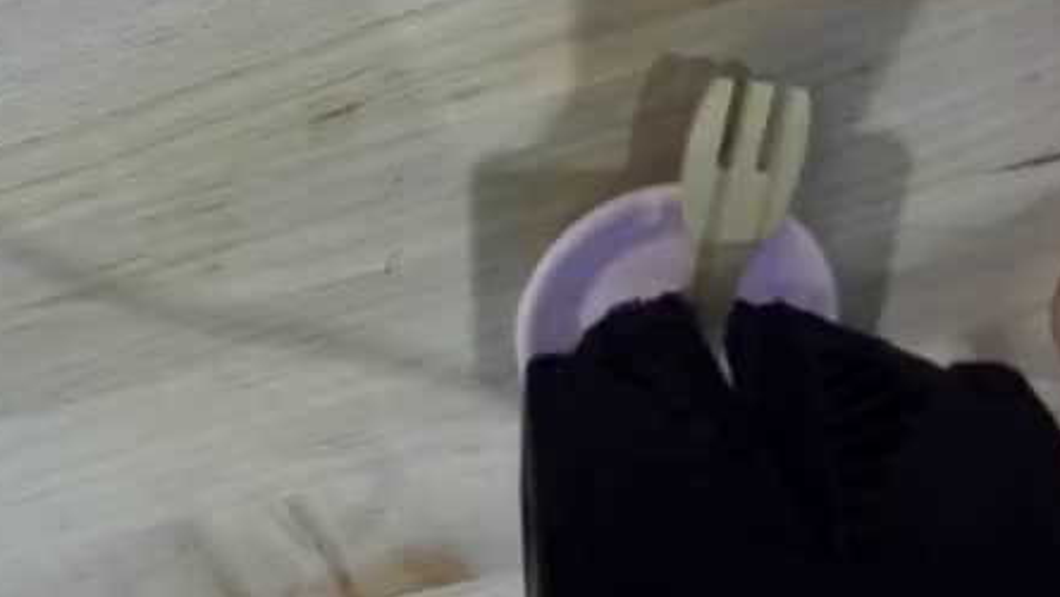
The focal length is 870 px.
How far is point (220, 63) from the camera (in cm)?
19.0
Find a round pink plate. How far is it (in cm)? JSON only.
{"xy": [617, 261], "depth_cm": 21.1}
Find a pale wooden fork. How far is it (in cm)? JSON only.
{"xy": [748, 137], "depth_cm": 19.3}
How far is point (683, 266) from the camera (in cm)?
21.3
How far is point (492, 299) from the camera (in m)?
0.219
